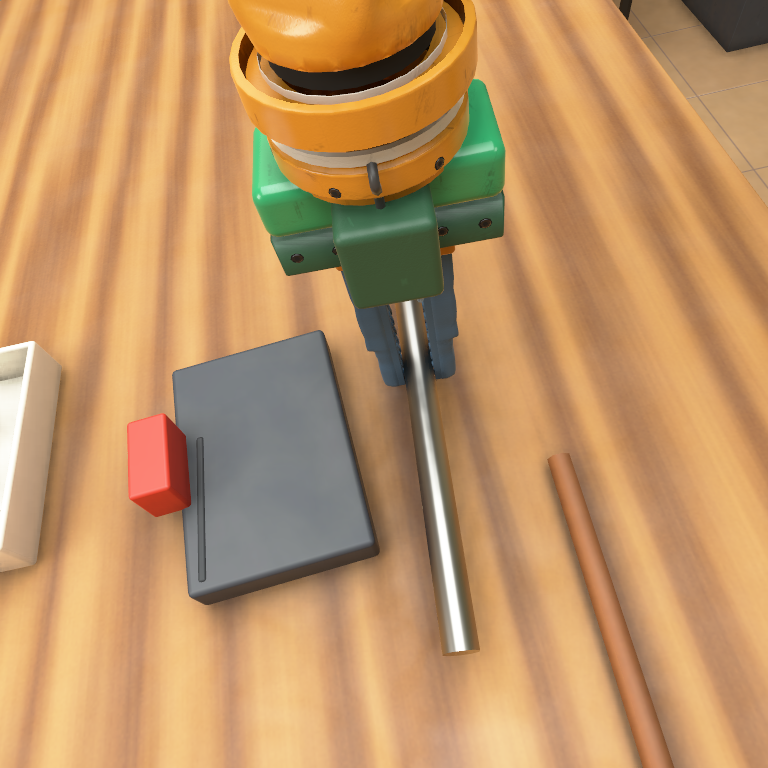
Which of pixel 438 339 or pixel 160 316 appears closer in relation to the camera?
pixel 438 339

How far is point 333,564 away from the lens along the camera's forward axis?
0.284 metres

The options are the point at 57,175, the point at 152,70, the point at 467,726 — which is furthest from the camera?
the point at 152,70

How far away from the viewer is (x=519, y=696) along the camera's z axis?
0.837 ft

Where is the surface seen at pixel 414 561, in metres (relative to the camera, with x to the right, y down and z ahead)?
(0.015, 0.086, 0.290)

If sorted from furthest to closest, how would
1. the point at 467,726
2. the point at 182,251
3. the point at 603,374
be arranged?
the point at 182,251, the point at 603,374, the point at 467,726

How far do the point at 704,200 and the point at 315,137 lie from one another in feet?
1.056

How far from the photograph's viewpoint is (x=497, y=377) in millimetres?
336

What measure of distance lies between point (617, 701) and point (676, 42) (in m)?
1.985

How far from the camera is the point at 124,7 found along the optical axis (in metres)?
0.612

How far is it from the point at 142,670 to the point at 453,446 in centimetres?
18.5

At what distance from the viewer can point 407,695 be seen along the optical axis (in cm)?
26.1

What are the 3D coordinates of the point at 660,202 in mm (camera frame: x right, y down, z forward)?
(179, -117, 386)

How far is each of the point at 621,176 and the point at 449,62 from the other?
295mm

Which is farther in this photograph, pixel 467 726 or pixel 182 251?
pixel 182 251

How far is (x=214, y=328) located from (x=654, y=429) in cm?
26.5

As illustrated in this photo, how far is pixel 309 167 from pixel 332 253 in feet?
0.140

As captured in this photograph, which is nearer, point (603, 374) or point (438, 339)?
point (438, 339)

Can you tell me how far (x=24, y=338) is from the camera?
0.396 m

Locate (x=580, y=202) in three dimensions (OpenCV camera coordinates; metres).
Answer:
(0.130, -0.120, 0.395)

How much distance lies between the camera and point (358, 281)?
194mm

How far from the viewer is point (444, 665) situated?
26.5 cm

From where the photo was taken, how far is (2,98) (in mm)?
553
